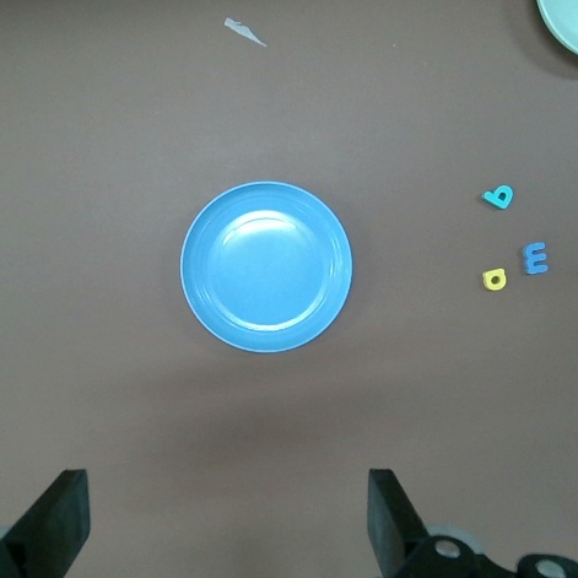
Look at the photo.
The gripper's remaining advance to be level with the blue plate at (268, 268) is 16.1 inches.
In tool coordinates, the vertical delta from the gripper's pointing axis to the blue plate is 2.5 inches up.
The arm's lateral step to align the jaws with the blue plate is 0.8 inches to the right.
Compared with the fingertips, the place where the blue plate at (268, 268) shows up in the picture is higher.
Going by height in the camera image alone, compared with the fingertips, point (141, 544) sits lower.
